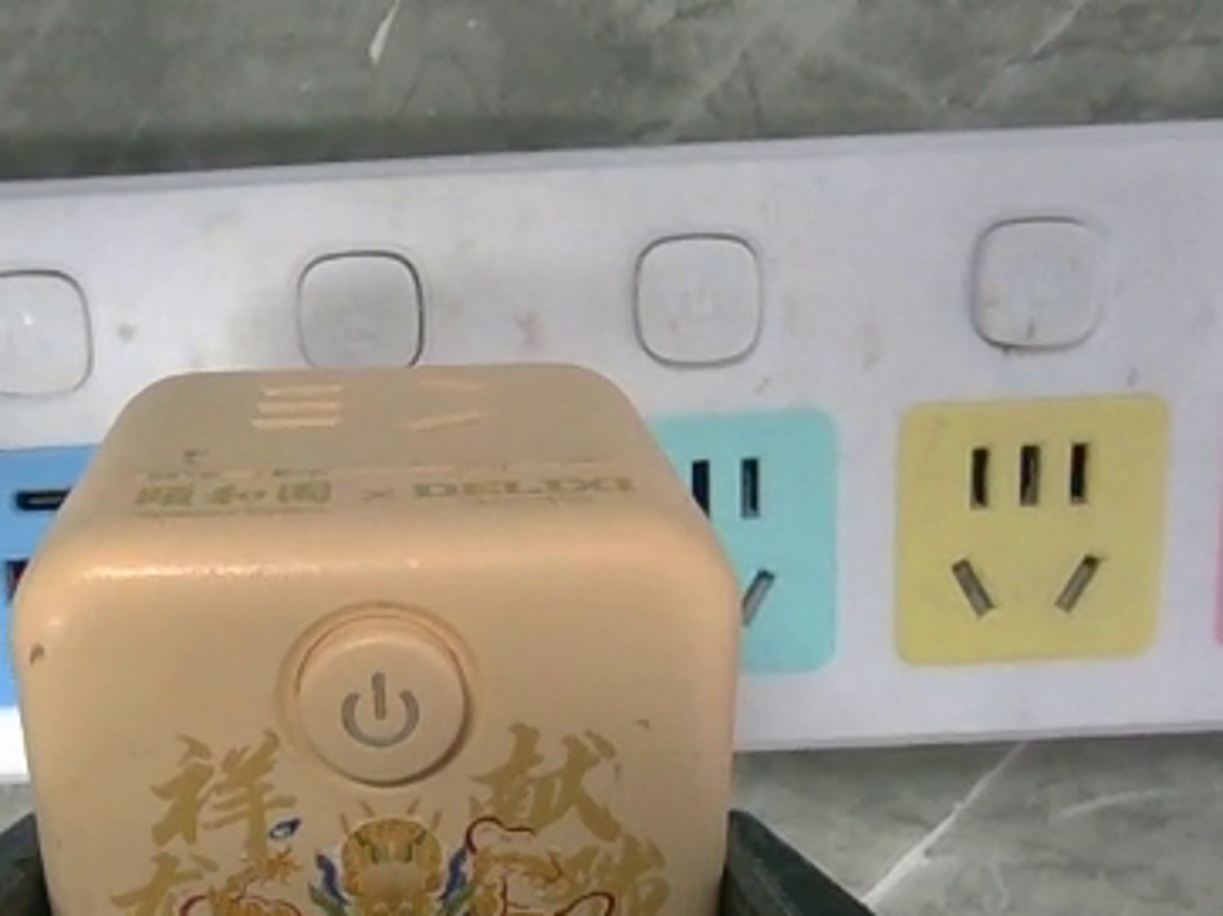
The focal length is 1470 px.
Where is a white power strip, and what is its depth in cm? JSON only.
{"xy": [1221, 424], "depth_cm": 18.4}
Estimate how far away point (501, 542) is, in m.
0.109
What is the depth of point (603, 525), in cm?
11.0
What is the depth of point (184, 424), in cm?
13.5
